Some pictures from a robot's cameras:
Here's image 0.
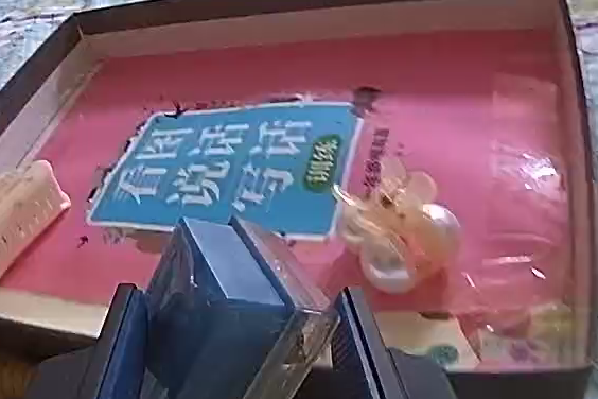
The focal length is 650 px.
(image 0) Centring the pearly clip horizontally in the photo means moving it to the left.
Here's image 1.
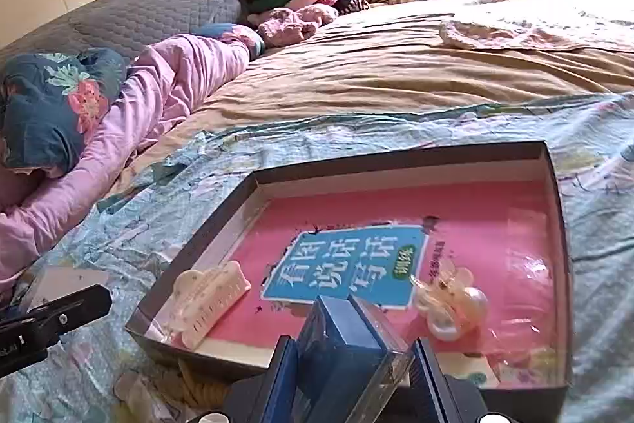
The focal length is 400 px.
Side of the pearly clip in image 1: right.
